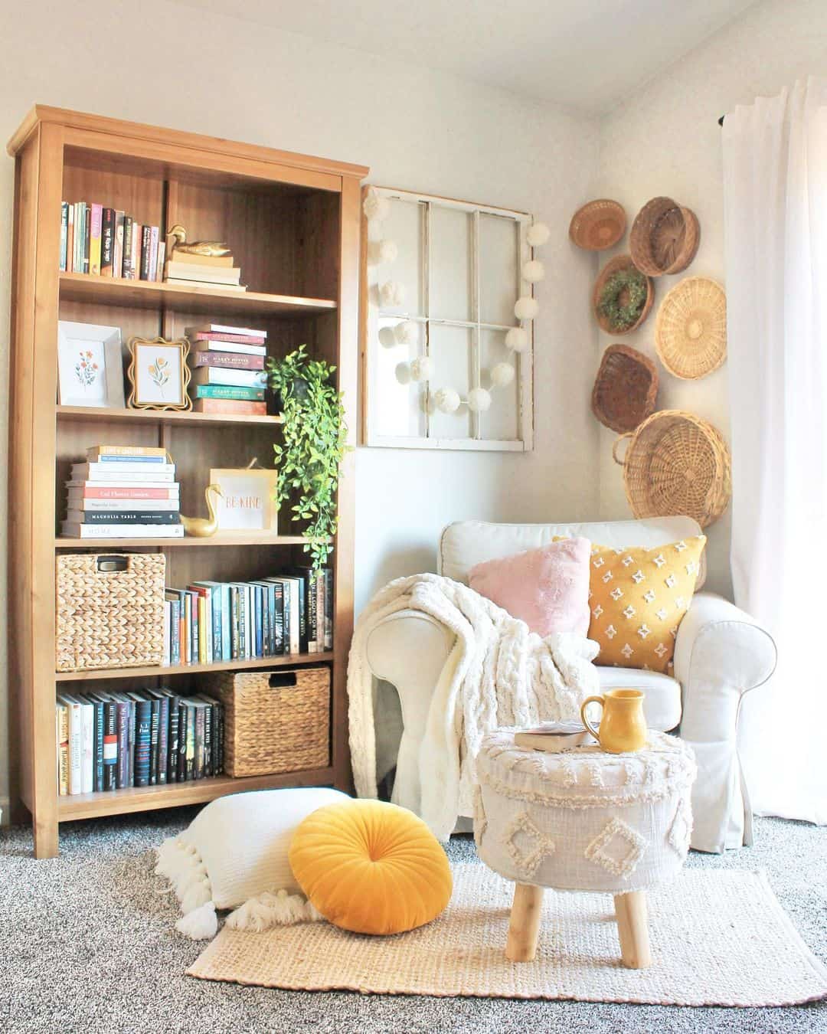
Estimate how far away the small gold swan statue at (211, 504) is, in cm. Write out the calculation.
Endpoints: (208, 485), (208, 537)
True span ≈ 15.3 cm
Span in the image = 537 − 485 = 52 px
Focal length ≈ 970 px
Distance = focal length × true span / span in the image = 970 × 15.3 / 52 = 285.4 cm
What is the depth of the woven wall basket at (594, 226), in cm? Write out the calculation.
Endpoints: (569, 226), (627, 226)
True span ≈ 22.6 cm
Span in the image = 627 − 569 = 58 px
Distance = focal length × true span / span in the image = 970 × 22.6 / 58 = 378.0 cm
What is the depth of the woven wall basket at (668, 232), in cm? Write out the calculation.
Endpoints: (661, 196), (661, 277)
True span ≈ 29.0 cm
Span in the image = 277 − 196 = 81 px
Distance = focal length × true span / span in the image = 970 × 29.0 / 81 = 347.3 cm
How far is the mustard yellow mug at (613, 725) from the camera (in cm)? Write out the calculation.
Endpoints: (581, 721), (645, 721)
True span ≈ 12.5 cm
Span in the image = 645 − 581 = 64 px
Distance = focal length × true span / span in the image = 970 × 12.5 / 64 = 189.5 cm
